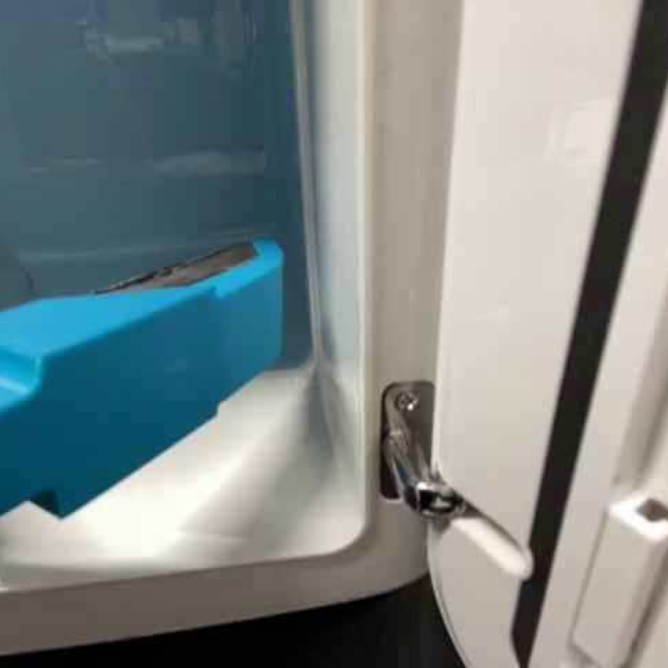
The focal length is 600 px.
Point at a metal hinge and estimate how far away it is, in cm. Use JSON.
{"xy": [423, 490], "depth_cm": 12.6}
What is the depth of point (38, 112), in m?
0.176
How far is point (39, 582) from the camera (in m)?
0.155
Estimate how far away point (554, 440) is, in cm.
9.6
